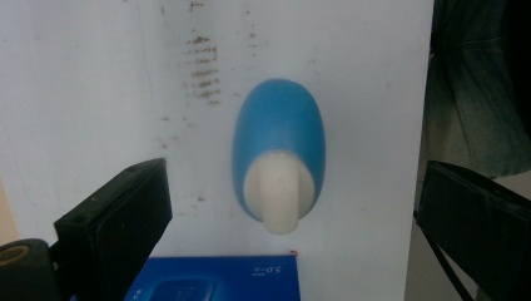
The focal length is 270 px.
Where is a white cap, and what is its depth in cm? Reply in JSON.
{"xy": [279, 191], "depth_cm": 11.7}
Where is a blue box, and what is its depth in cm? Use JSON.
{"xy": [248, 279], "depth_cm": 30.7}
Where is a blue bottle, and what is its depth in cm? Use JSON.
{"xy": [279, 134], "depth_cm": 13.7}
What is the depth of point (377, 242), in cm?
34.0
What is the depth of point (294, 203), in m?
0.119
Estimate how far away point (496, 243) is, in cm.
6.6
